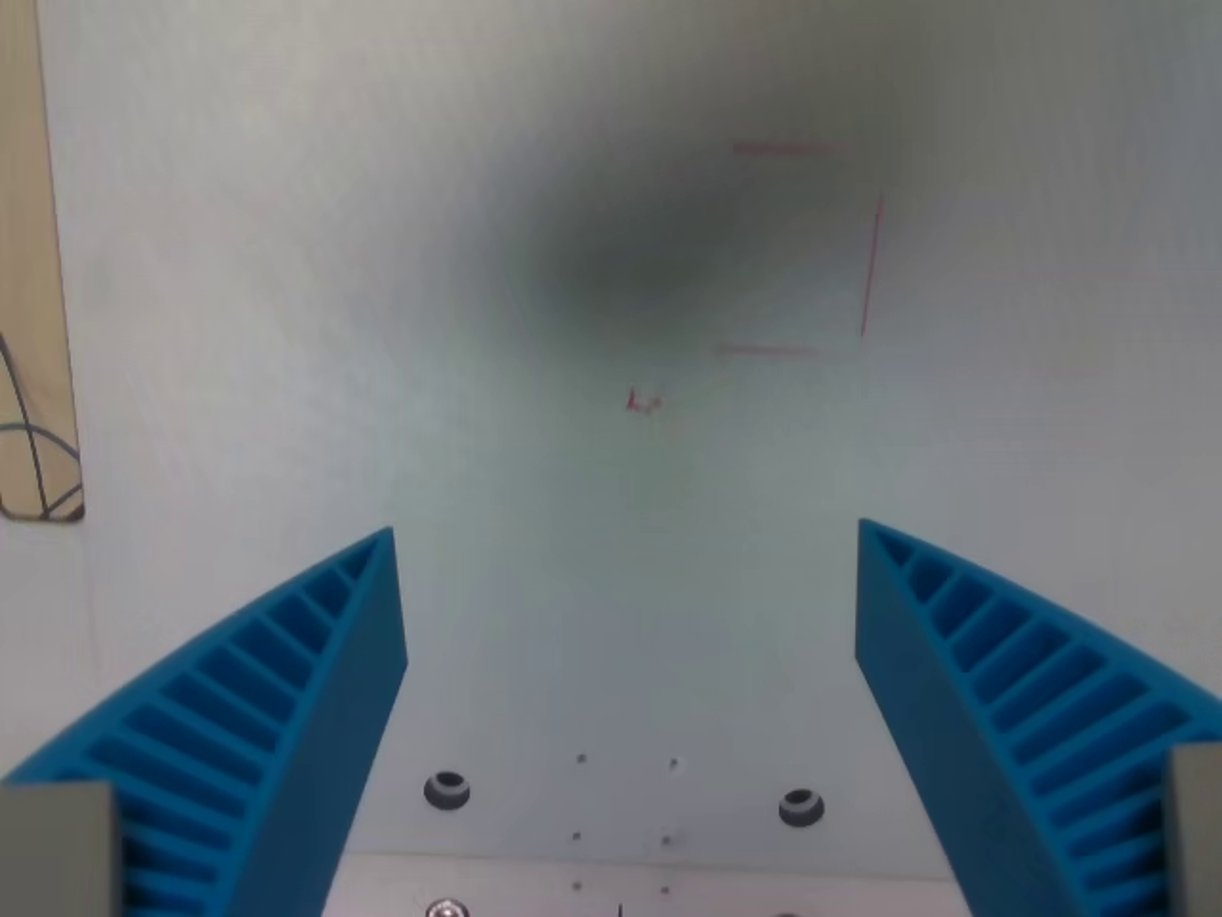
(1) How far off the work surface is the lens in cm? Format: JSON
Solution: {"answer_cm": 38.0}
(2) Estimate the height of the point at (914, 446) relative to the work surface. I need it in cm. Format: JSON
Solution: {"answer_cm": 0.0}
